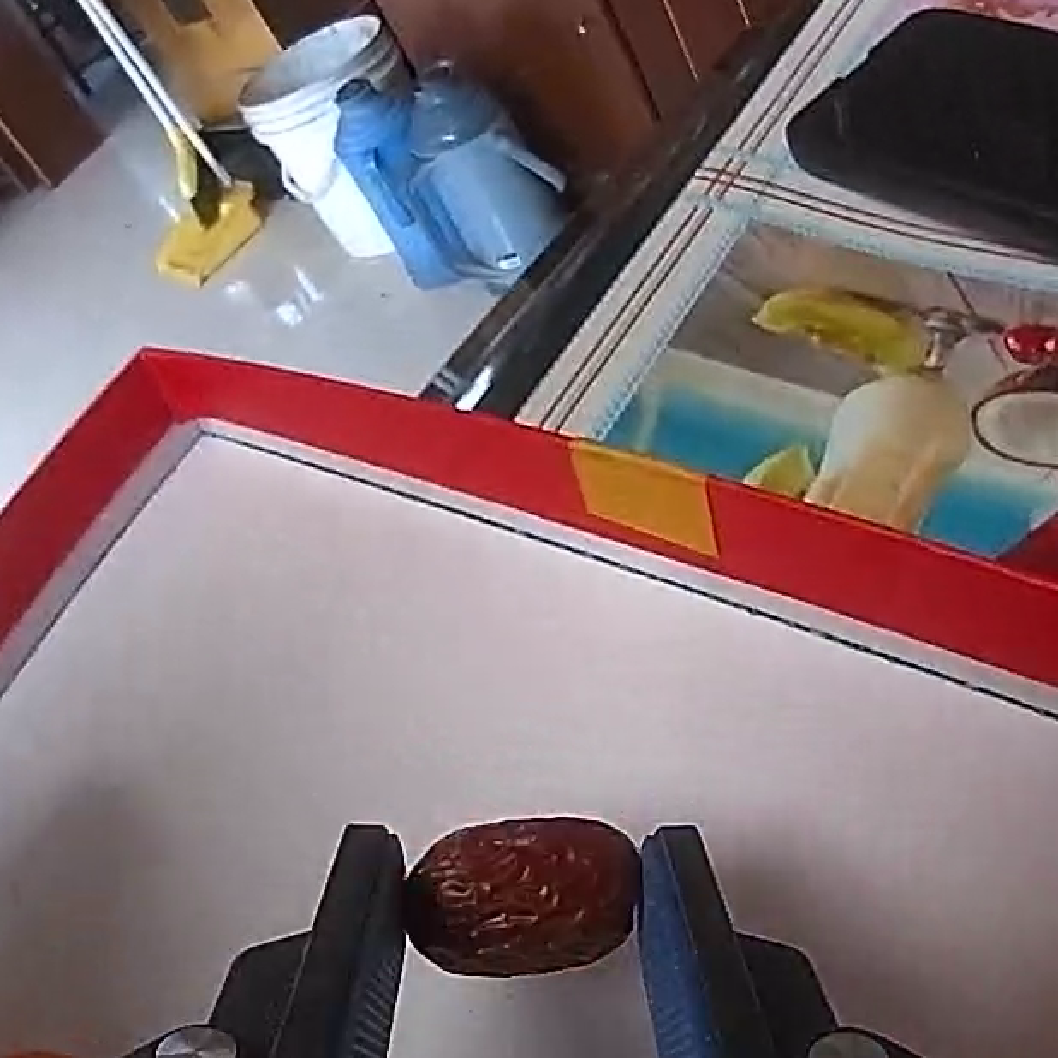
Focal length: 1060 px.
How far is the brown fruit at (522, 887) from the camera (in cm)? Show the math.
Actual size: about 1.8 cm
Opposite edges: (522, 820), (522, 974)
Apparent size = 974 - 820 = 154 px
Depth = focal length * actual size / apparent size = 1060 * 1.8 / 154 = 12.4 cm
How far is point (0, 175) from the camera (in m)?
3.297
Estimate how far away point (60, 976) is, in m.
0.174
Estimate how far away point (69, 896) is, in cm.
18.4
